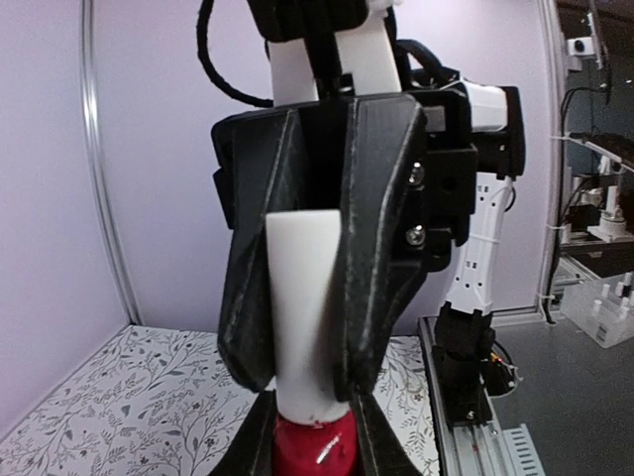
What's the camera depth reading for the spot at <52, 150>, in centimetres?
57.3 cm
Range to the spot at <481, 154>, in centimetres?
40.5 cm
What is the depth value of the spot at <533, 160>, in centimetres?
56.7 cm
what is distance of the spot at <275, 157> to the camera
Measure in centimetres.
8.7 cm
